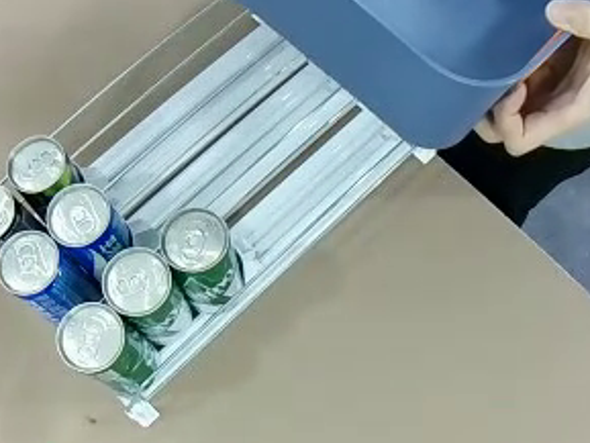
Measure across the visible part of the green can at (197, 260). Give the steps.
True size ≈ 4.5 cm
Edge pixels: (177, 271), (232, 243)
Size in pixels = √((232 − 177)² + (271 − 243)²) = 62 px
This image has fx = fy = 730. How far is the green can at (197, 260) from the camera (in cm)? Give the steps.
Distance from the camera = focal length × true size ÷ size in pixels = 730 × 4.5 ÷ 62 = 53.0 cm
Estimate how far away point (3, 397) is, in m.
0.646
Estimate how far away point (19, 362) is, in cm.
65.5
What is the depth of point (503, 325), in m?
0.654
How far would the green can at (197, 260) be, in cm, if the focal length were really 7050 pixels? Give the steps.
Distance from the camera = focal length × true size ÷ size in pixels = 7050 × 4.5 ÷ 62 = 511.7 cm
